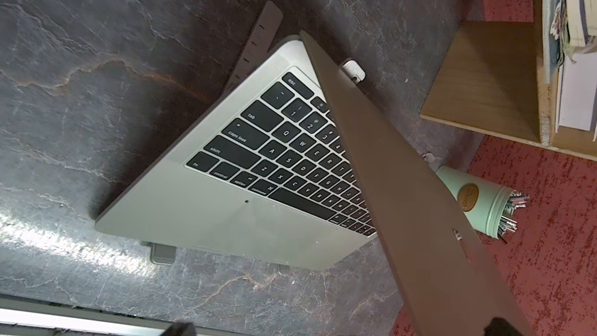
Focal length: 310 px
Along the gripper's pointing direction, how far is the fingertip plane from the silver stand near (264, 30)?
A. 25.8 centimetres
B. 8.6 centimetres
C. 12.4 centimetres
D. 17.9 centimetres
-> A.
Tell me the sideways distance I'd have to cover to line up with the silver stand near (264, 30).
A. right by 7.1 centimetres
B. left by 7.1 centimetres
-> B.
